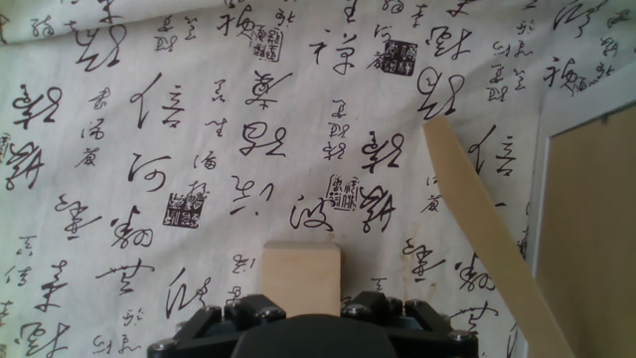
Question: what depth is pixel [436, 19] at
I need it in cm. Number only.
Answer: 41.2

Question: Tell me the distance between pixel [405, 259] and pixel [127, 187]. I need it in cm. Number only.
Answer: 24.9

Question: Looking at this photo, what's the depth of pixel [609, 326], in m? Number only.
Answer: 0.269

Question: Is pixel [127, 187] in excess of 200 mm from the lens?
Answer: yes

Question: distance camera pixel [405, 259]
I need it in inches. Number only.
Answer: 15.7

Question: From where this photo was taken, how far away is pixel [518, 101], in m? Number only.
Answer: 0.415

